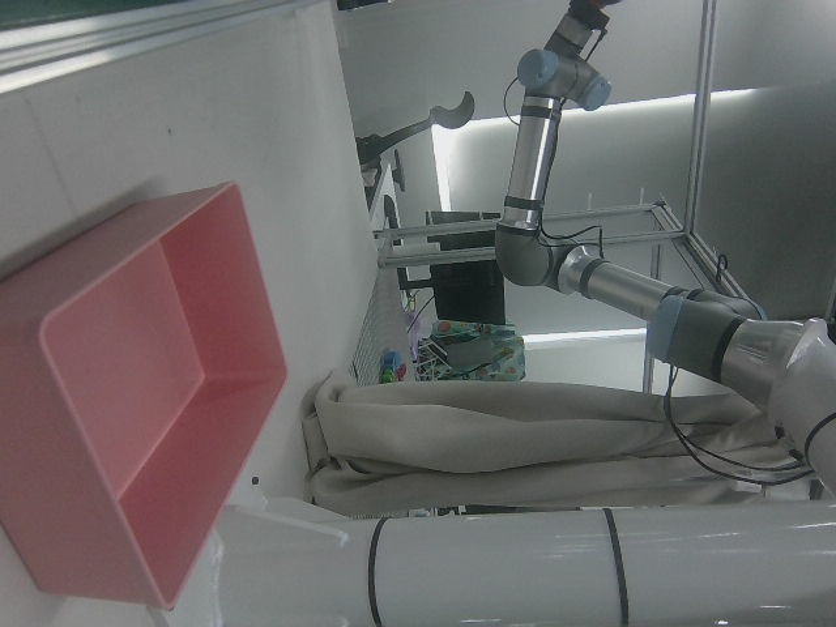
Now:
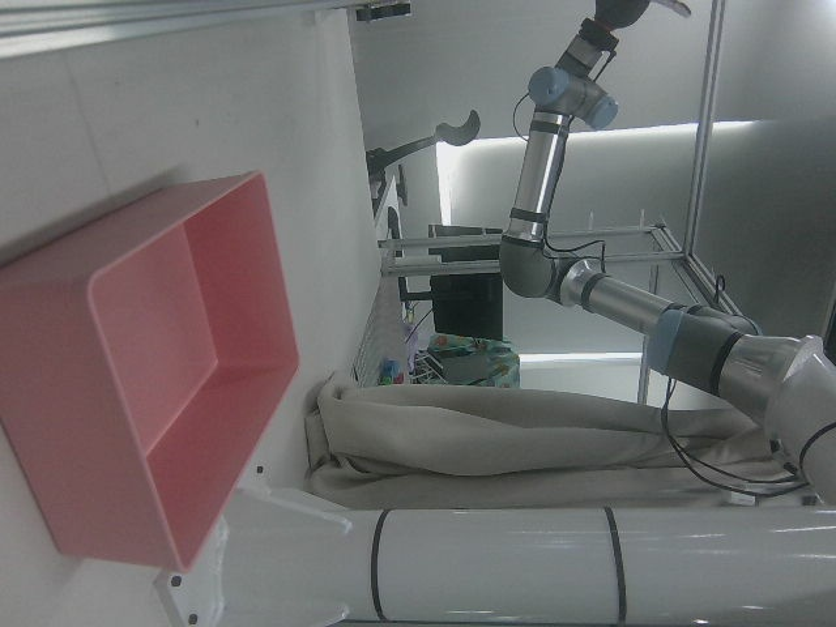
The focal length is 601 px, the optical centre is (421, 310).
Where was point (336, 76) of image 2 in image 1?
[320, 67]
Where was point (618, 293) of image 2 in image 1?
[617, 278]
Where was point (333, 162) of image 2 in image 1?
[322, 157]
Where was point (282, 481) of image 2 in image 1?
[280, 488]
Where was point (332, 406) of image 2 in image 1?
[329, 409]
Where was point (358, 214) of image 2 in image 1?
[350, 208]
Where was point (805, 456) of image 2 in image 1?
[810, 444]
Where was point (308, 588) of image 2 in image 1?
[306, 603]
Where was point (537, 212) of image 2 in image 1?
[532, 199]
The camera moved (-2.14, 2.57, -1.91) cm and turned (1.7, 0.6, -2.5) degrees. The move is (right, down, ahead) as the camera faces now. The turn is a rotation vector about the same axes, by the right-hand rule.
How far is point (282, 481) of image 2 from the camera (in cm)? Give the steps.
In image 1: (280, 488)
Lens distortion: small
Corrected for the turn = (280, 488) rotated by (-1.7, -0.6, 2.5) degrees = (264, 501)
Disparity in y = 501 - 481 = 20 px
Pixels from centre = 501 - 310 = 191 px
Depth = (focal length × move down - pixels from centre × move ahead) / disparity = (601 × 2.57 - 191 × (-1.91)) / 20 = (1544.57 - (-364.81)) / 20 = 1909.38 / 20 = 95.5 cm
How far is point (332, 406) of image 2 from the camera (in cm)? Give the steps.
In image 1: (329, 409)
Lens distortion: small
Corrected for the turn = (329, 409) rotated by (-1.7, -0.6, 2.5) degrees = (317, 423)
Disparity in y = 423 - 406 = 17 px
Pixels from centre = 423 - 310 = 113 px
Depth = (focal length × move down - pixels from centre × move ahead) / disparity = (601 × 2.57 - 113 × (-1.91)) / 17 = (1544.57 - (-215.83)) / 17 = 1760.4 / 17 = 103.6 cm
